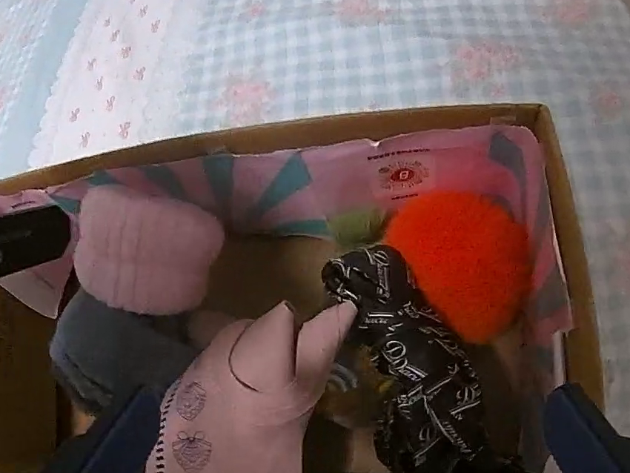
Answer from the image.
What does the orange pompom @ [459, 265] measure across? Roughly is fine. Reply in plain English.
Close to 68 mm.

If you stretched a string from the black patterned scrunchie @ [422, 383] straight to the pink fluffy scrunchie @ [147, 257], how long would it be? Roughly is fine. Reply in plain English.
Best guess: 127 mm.

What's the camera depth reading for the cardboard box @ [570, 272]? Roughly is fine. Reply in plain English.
Looks like 135 mm.

